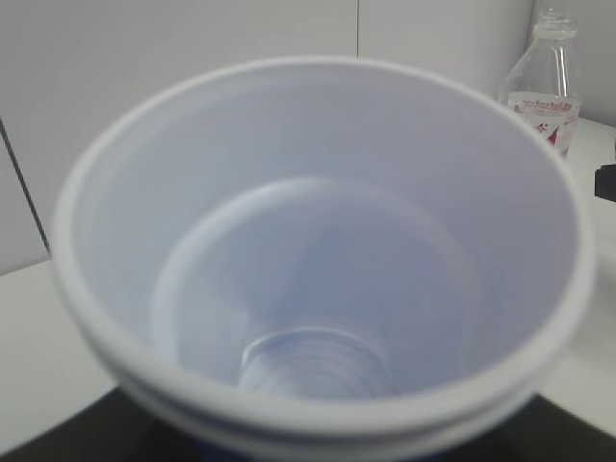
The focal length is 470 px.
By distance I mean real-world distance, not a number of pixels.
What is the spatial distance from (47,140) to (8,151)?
33 mm

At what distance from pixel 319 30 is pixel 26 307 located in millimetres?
418

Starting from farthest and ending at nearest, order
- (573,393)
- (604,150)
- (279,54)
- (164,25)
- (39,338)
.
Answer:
(604,150) > (279,54) > (164,25) > (39,338) > (573,393)

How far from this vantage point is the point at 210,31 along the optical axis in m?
0.48

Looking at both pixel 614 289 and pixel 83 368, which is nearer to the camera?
pixel 83 368

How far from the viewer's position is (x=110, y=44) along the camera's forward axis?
0.43 m

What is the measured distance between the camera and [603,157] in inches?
25.51

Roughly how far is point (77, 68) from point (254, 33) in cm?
18.2

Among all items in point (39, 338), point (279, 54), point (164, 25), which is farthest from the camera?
point (279, 54)

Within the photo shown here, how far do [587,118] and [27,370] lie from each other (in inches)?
33.20

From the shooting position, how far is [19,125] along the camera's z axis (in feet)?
1.38

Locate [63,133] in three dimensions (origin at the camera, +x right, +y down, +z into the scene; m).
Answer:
(-0.227, -0.076, 0.443)

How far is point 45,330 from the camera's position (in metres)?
0.40

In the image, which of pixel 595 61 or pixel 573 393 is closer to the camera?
pixel 573 393

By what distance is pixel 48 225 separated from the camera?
0.47 metres

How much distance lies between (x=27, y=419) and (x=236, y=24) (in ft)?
1.29

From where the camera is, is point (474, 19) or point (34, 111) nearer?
point (34, 111)

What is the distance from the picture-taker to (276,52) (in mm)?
534

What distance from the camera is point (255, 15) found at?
19.74 inches

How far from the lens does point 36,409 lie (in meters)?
0.34

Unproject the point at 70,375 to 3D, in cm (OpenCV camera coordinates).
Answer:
(-18.0, 12.1, 36.2)

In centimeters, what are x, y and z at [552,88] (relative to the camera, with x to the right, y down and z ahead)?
(18.8, -9.8, 36.6)

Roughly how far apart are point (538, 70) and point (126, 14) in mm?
354
